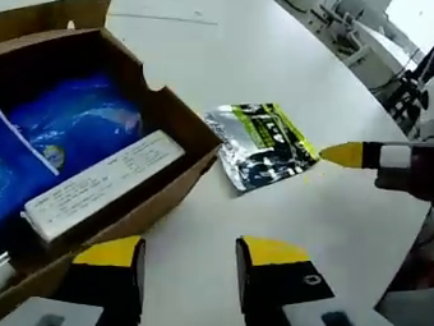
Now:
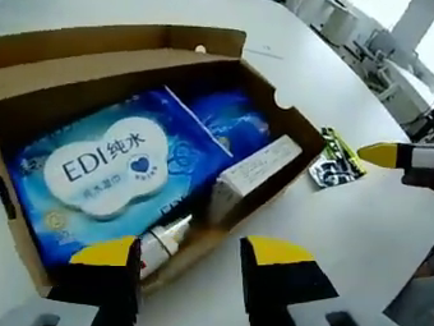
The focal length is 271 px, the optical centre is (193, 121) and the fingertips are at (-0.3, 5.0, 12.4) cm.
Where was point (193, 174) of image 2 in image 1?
out of view
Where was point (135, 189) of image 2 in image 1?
out of view
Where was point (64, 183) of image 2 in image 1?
out of view
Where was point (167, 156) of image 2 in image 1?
out of view
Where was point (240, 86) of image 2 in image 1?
[106, 65]
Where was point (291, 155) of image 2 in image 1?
[162, 161]
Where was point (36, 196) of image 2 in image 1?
out of view
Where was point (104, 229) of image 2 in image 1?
out of view
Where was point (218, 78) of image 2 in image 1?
[74, 59]
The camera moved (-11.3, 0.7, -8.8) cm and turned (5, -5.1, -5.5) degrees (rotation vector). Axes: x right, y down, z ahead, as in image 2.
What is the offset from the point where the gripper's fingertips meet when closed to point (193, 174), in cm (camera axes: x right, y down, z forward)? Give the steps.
In image 1: out of view, so can't triangulate
Estimated depth ≈ 22.4 cm
Right of the camera = (x - centre x) * depth / focal length = (193 - 193) * 22.4 / 271 = 0.0 cm
Down from the camera = (y - centre y) * depth / focal length = (174 - 121) * 22.4 / 271 = 4.4 cm
From the fingertips = (right, down, depth) - fingertips = (0.0, 4.4, 22.4) - (-0.3, 5.0, 12.4) = (0.3, -0.6, 10.0) cm
Would the fingertips close on that exact spot? no
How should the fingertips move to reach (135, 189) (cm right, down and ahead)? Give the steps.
In image 1: out of view, so can't triangulate
Estimated depth ≈ 19.9 cm
Right of the camera ≈ -4.4 cm
Down from the camera ≈ 5.2 cm
From the fingertips = (right, down, depth) - fingertips = (-4.4, 5.2, 19.9) - (-0.3, 5.0, 12.4) = (-4.1, 0.2, 7.5) cm
Would the fingertips close on that exact spot? no
